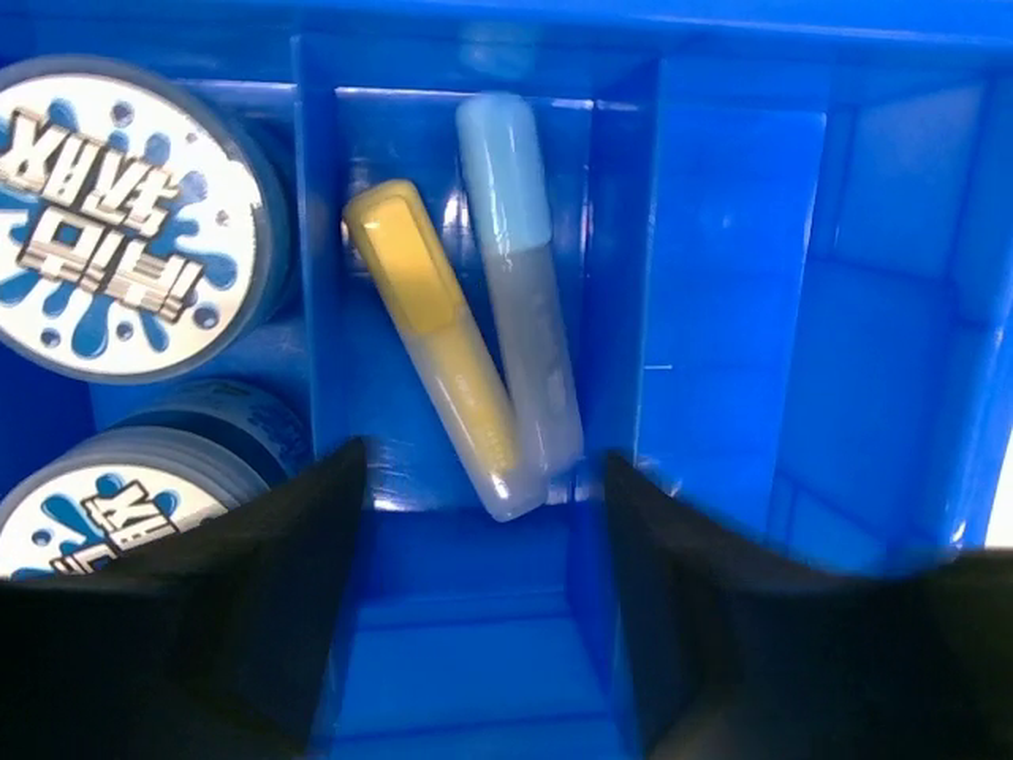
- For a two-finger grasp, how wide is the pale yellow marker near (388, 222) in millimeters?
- 23 millimeters
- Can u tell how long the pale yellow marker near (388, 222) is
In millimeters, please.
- 111 millimeters
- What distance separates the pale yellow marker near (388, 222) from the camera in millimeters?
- 180 millimeters
